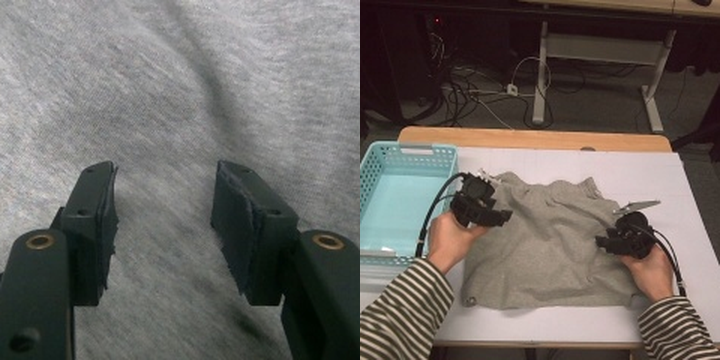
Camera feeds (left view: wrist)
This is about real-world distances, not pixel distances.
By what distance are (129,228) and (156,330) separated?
0.102 ft

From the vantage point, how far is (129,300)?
0.094 metres

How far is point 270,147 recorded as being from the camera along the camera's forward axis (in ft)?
0.372

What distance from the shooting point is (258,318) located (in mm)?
95

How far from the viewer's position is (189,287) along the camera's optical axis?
10.0 cm

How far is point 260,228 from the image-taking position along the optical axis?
77 millimetres

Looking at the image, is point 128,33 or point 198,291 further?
point 128,33

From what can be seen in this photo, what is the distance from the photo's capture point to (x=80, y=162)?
0.113 metres

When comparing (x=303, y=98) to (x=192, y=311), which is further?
(x=303, y=98)

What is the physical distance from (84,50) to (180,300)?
94 millimetres

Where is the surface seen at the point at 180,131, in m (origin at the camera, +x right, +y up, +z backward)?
(0.000, 0.017, -0.116)

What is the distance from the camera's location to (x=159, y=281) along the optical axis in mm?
99

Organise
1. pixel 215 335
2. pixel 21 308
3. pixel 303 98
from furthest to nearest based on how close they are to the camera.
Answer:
pixel 303 98
pixel 215 335
pixel 21 308

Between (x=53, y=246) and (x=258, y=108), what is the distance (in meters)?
0.082

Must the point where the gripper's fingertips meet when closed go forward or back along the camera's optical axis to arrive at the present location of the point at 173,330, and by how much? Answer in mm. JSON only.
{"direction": "back", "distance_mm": 19}

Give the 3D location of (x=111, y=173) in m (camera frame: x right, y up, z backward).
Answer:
(-0.021, 0.002, -0.096)

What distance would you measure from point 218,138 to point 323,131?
33 millimetres

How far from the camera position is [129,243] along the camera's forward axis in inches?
3.98

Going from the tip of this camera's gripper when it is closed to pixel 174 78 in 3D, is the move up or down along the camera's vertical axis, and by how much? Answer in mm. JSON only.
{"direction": "up", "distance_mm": 44}

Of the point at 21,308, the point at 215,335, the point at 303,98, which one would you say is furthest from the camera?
the point at 303,98

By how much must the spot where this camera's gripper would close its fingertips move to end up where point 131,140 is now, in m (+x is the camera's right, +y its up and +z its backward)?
(-0.012, 0.023, -0.003)

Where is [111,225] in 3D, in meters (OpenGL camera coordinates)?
(-0.019, -0.012, -0.087)

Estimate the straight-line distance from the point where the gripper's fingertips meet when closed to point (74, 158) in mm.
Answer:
36

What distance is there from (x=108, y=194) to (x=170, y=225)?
28mm

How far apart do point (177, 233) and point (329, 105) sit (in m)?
0.065

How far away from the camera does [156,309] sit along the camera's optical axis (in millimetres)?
95

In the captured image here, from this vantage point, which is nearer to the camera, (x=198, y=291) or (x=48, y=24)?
(x=198, y=291)
